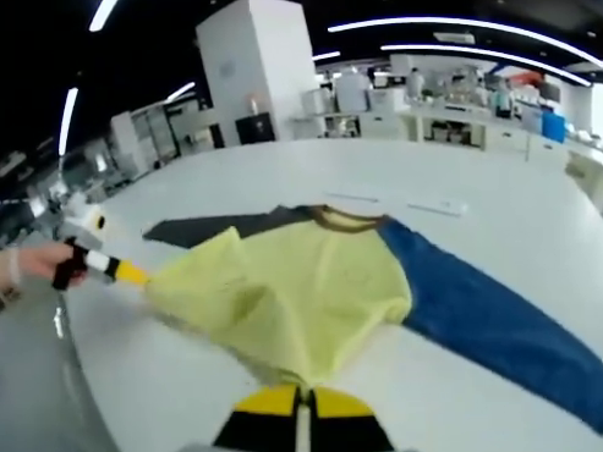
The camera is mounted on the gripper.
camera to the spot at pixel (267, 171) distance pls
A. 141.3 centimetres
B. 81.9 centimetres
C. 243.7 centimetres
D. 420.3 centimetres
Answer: B
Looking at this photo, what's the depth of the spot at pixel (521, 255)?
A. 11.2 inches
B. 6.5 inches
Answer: A
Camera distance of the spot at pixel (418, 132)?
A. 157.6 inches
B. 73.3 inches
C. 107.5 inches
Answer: C
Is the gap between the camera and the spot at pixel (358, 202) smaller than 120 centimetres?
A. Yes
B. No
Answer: A
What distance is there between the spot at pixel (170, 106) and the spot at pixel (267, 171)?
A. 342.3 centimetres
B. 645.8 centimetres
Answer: B
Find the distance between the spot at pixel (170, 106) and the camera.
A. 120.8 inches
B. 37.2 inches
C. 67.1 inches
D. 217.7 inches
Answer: D
